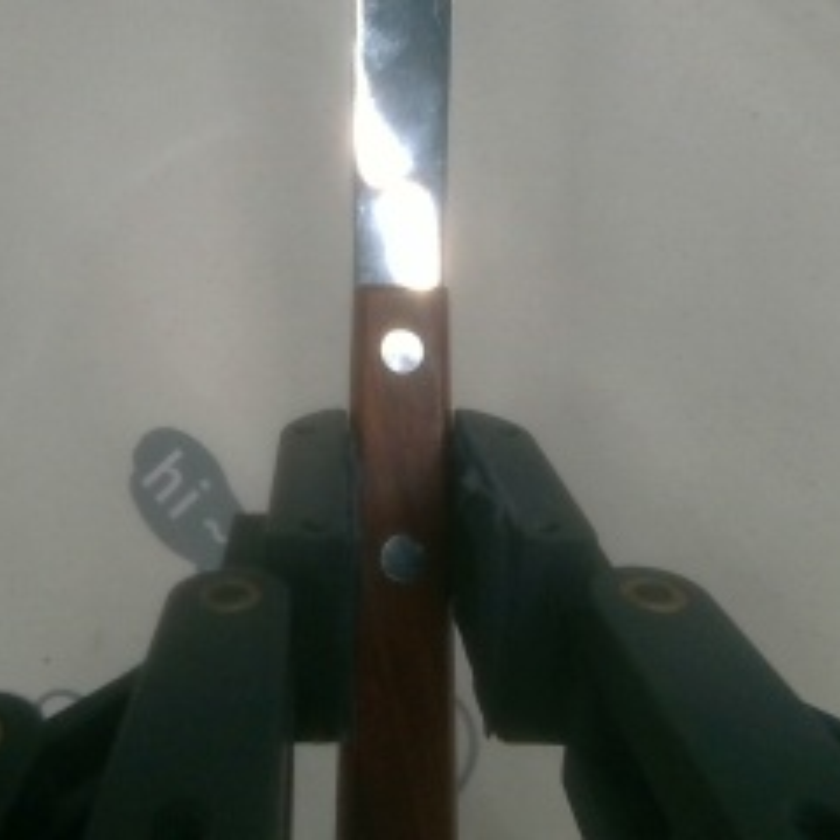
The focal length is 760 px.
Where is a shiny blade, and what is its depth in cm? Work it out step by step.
Position in the image: (400, 141)
Edges: (355, 145), (446, 145)
Apparent size = 446 - 355 = 91 px
Physical size ≈ 1.1 cm
Distance from the camera = focal length * physical size / apparent size = 760 * 1.1 / 91 = 9.2 cm
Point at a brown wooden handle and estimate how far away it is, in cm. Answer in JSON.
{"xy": [397, 526], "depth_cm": 8.9}
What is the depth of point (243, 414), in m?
0.16
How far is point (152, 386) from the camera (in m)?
0.16
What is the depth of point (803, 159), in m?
0.16
